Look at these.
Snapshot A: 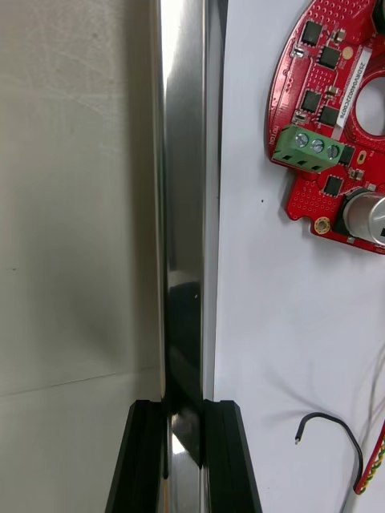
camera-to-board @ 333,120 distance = 11 centimetres
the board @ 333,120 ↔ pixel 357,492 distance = 19 centimetres
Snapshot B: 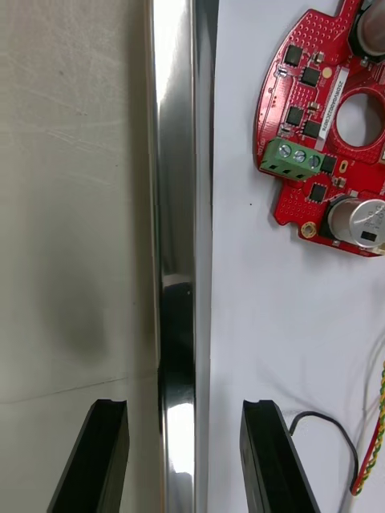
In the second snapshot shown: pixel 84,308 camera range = 11 centimetres
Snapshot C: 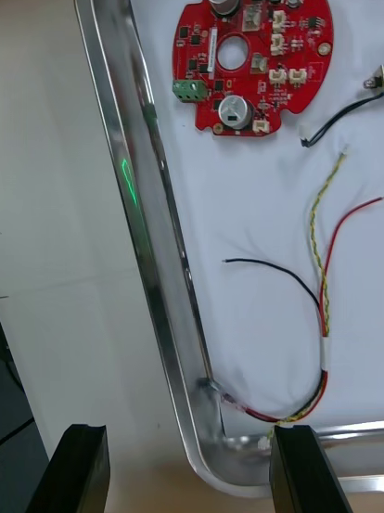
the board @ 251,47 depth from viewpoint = 20 centimetres
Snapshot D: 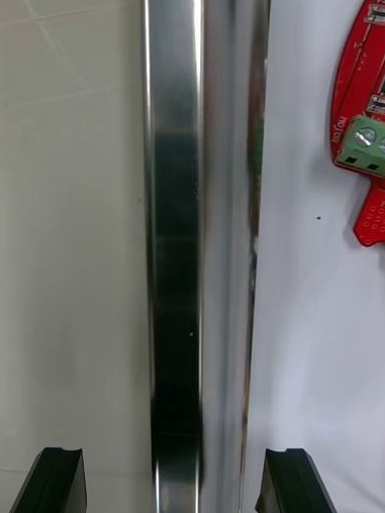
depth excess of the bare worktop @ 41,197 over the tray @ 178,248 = 3 centimetres
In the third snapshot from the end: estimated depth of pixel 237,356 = 14 centimetres
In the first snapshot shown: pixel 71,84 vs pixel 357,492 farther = pixel 357,492
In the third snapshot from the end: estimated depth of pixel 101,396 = 13 centimetres
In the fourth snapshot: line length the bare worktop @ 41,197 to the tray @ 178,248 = 5 centimetres
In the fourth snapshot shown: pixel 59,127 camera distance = 10 centimetres
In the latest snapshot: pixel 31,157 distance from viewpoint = 10 centimetres
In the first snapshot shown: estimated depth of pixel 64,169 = 9 centimetres
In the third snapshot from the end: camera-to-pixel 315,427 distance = 16 centimetres
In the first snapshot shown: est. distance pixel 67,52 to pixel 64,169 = 3 centimetres
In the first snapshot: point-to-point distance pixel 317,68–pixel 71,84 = 8 centimetres
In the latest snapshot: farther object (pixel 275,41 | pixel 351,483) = pixel 351,483
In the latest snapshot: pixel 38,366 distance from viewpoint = 12 centimetres
